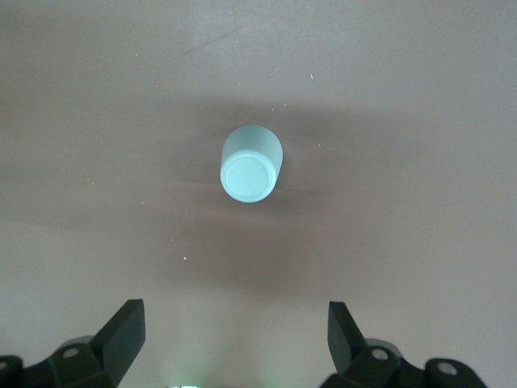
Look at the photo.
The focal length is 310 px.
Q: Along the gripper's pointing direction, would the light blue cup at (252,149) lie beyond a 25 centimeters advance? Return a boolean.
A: False
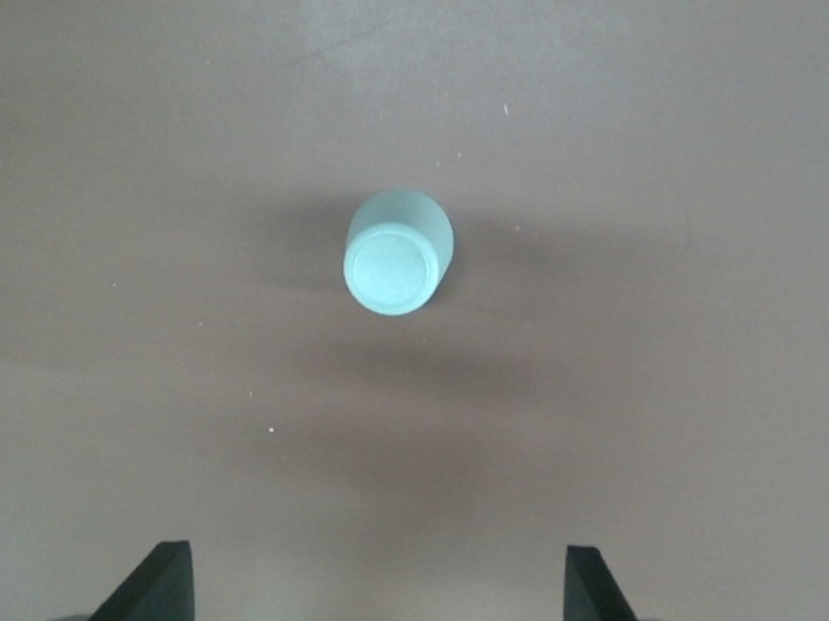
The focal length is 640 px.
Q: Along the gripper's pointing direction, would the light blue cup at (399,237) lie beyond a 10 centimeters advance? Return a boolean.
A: True
